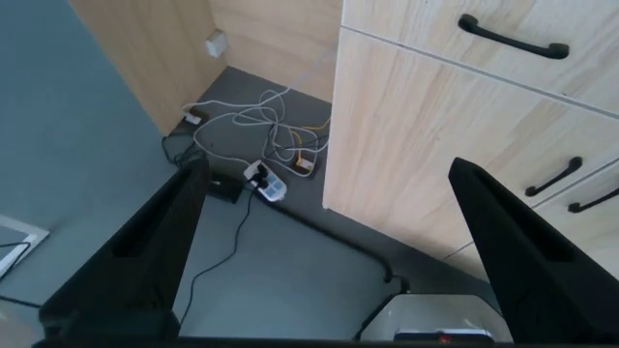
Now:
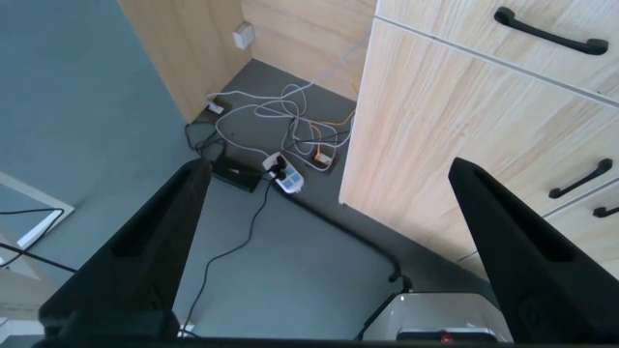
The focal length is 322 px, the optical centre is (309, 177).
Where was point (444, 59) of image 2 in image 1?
[413, 66]
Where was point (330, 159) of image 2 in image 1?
[312, 165]
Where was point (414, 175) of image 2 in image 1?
[394, 179]
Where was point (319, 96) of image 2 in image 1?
[297, 101]
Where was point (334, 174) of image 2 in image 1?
[316, 179]
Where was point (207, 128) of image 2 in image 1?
[185, 139]
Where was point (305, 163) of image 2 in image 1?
[286, 170]
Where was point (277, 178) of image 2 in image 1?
[259, 187]
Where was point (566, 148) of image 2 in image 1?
[538, 148]
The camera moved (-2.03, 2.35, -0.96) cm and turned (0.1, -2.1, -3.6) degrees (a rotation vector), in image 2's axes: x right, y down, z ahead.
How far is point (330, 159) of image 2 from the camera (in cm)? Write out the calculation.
Same point in image 1: (312, 165)
Lens distortion: small
Without the rotation = (312, 165) rotated by (-0.1, 2.1, 3.6) degrees = (325, 166)
Parallax in y = 166 - 159 = 7 px, too small to triangulate
Depth ≈ 116.4 cm
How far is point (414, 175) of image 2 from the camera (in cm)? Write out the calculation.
Same point in image 1: (394, 179)
Lens distortion: small
Without the rotation = (394, 179) rotated by (-0.1, 2.1, 3.6) degrees = (406, 185)
Parallax in y = 185 - 175 = 10 px
Pixels from centre = 185 - 177 = 8 px
Depth = (focal length · move down - pixels from centre · move ahead) / parallax = (322 · 2.35 - 8 · (-0.96)) / 10 = (756.7 - (-7.68)) / 10 = 764.38 / 10 = 76.4 cm
